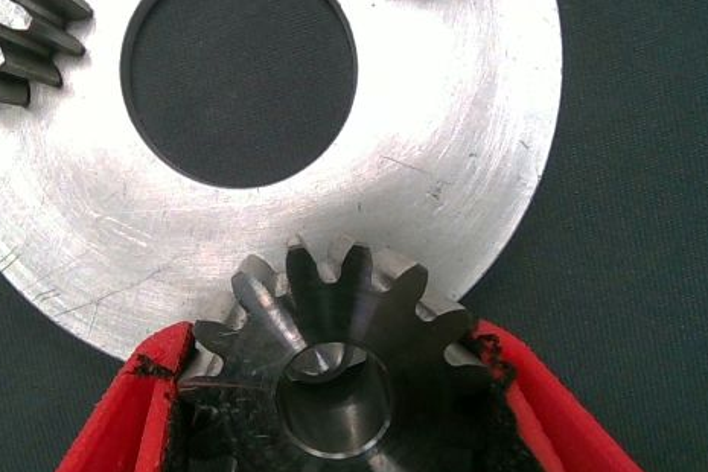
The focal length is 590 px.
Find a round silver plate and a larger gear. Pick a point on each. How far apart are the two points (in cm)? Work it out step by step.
Round silver plate: pixel (124, 247), depth ≈ 13.1 cm
Larger gear: pixel (344, 375), depth ≈ 8.9 cm
Offset across the image ≈ 4.7 cm
Depth offset = 13.1 − 8.9 = 4.2 cm
Distance = √(offset across the image² + depth offset²) = √(4.7² + 4.2²) = 6.3 cm
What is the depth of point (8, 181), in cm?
13.0
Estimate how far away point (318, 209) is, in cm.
13.0
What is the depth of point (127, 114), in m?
0.130
